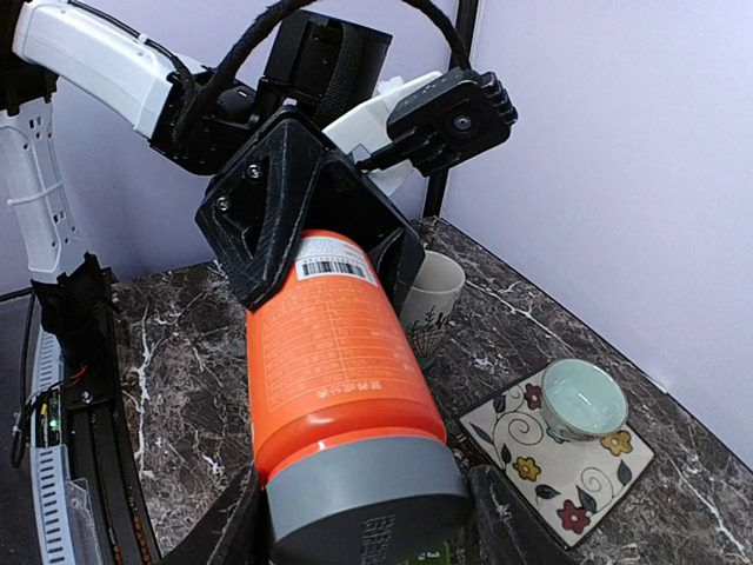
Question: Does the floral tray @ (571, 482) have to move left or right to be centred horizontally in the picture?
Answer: left

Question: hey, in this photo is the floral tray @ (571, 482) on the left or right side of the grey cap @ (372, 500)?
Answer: right

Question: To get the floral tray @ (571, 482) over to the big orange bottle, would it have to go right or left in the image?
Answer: left

